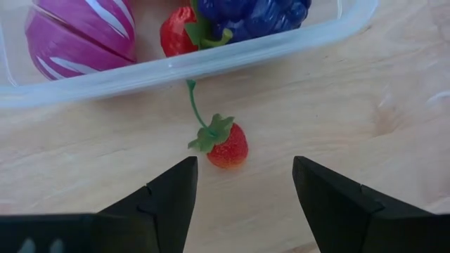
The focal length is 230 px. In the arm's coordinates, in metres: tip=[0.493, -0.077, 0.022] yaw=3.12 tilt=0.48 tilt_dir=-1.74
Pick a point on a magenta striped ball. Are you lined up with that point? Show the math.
Magenta striped ball: at (81, 34)
Going straight down, the gripper lands at: (241, 166)
Error right in the image ≈ -0.073 m
Error up in the image ≈ 0.056 m
Image right, in the arm's axes = (cos(yaw), sin(yaw)) = (cos(3.12), sin(3.12)) = (-1.000, 0.022)
Image up, in the arm's axes = (-sin(yaw), cos(yaw)) = (-0.022, -1.000)
Move = error right · image right + error up · image up = -0.073 · (-1.000, 0.022) + 0.056 · (-0.022, -1.000) = (0.072, -0.058) m
Goal = tip + move = (0.493, -0.077) + (0.072, -0.058) = (0.565, -0.135) m
Distance to move = √(0.072² + (-0.058)²) = 0.092 m
Lined up (within 0.02 m)? 0.092 ≥ 0.02, so no
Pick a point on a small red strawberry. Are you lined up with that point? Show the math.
Small red strawberry: at (226, 145)
Going straight down, the gripper lands at: (241, 166)
Error right in the image ≈ -0.009 m
Error up in the image ≈ 0.012 m
Image right, in the arm's axes = (cos(yaw), sin(yaw)) = (cos(3.12), sin(3.12)) = (-1.000, 0.022)
Image up, in the arm's axes = (-sin(yaw), cos(yaw)) = (-0.022, -1.000)
Move = error right · image right + error up · image up = -0.009 · (-1.000, 0.022) + 0.012 · (-0.022, -1.000) = (0.009, -0.012) m
Goal = tip + move = (0.493, -0.077) + (0.009, -0.012) = (0.502, -0.089) m
Distance to move = √(0.009² + (-0.012)²) = 0.015 m
Lined up (within 0.02 m)? 0.015 < 0.02, so yes
